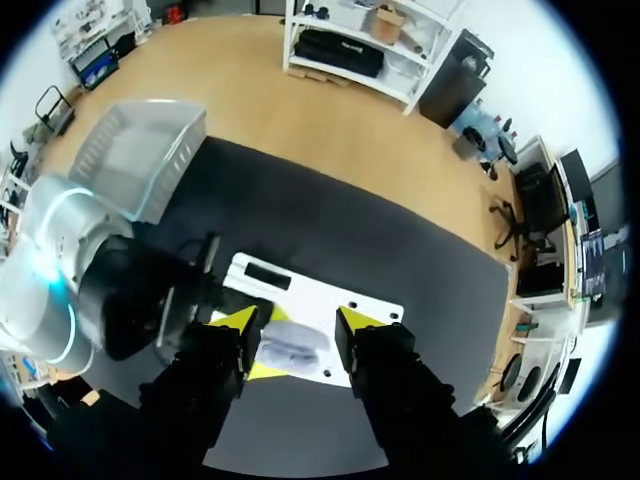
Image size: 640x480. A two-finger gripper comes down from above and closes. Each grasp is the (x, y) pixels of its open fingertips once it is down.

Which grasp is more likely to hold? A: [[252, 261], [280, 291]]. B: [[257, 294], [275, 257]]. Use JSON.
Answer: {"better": "B", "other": "finger_hits_object"}

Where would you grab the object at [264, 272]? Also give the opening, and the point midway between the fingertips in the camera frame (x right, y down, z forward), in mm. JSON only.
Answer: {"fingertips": [[264, 289], [273, 264]], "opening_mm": 41, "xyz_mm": [-57, 64, 308]}

